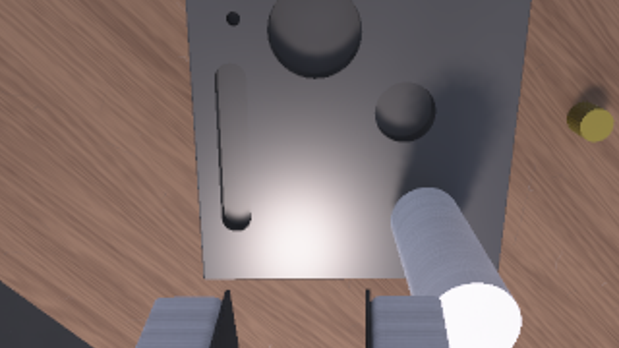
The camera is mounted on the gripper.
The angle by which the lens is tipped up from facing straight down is 19 degrees.
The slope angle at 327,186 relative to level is 0 degrees.
